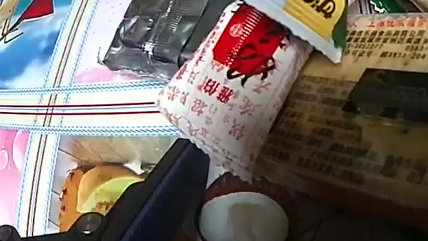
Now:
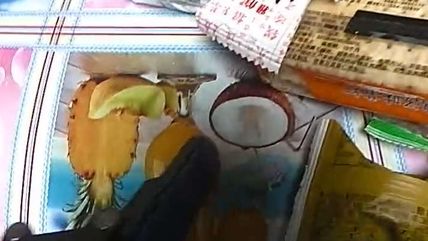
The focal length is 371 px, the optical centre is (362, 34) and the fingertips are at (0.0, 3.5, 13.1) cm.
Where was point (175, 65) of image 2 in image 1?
[159, 151]
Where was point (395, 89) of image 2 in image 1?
[411, 208]
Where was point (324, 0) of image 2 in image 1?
[321, 60]
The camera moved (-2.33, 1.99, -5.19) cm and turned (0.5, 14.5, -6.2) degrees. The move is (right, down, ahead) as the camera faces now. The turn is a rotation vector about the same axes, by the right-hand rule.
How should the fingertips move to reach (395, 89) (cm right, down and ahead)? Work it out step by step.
Same point in image 1: (411, 208)
Lens distortion: large, but it mostly cancels out here
Without the rotation = (411, 208) rotated by (-0.5, -14.5, 6.2) degrees = (297, 212)
Disparity in y = 212 − 89 = 123 px
Pixels from centre = 212 − 34 = 178 px
Depth = (focal length × move down − pixels from centre × move ahead) ÷ disparity = (371 × 1.99 − 178 × (-5.19)) ÷ 123 = (738.29 − (-923.82)) ÷ 123 = 1662.11 ÷ 123 = 13.5 cm
Right of the camera = (x − centre x) × depth ÷ focal length = (395 − 362) × 13.5 ÷ 371 = 1.2 cm
Down from the camera = (y − centre y) × depth ÷ focal length = (89 − 34) × 13.5 ÷ 371 = 2.0 cm
Offset = (right, down, depth) − fingertips = (1.2, 2.0, 13.5) − (0.0, 3.5, 13.1) = (1.2, -1.5, 0.4) cm
Between the fingers? maybe
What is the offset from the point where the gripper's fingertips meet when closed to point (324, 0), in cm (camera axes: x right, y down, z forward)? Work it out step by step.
Same point in image 1: (321, 60)
Lens distortion: small
Without the rotation = (321, 60) rotated by (-0.5, -14.5, 6.2) degrees = (218, 55)
Disparity in x = 218 − 324 = -106 px
Pixels from centre = 218 − 362 = -144 px
Depth = (focal length × move right − pixels from centre × move ahead) ÷ disparity = (371 × (-2.33) − (-144) × (-5.19)) ÷ (-106) = (-864.43 − 747.36) ÷ (-106) = -1611.79 ÷ (-106) = 15.2 cm
Right of the camera = (x − centre x) × depth ÷ focal length = (324 − 362) × 15.2 ÷ 371 = -1.6 cm
Down from the camera = (y − centre y) × depth ÷ focal length = (0 − 34) × 15.2 ÷ 371 = -1.4 cm
Offset = (right, down, depth) − fingertips = (-1.6, -1.4, 15.2) − (0.0, 3.5, 13.1) = (-1.6, -4.9, 2.1) cm
Between the fingers? no
